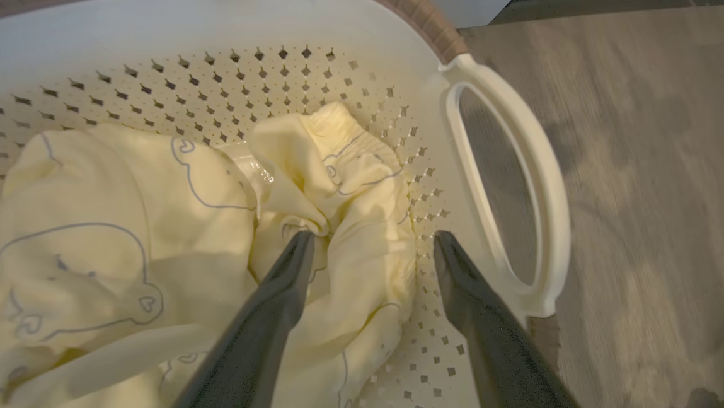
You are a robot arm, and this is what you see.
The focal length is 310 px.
<question>Depth of the spot at 718,125 from the viewer in cm? Roughly is fine. Number only.</question>
<answer>45</answer>
<question>camera to the spot at 614,311 distance pls
Give it in cm. Roughly is fine. Number only.</question>
<answer>36</answer>
<question>Please tell me the depth of the spot at 573,188 as seen from the camera. Give it in cm. Roughly is fine. Number only.</question>
<answer>36</answer>
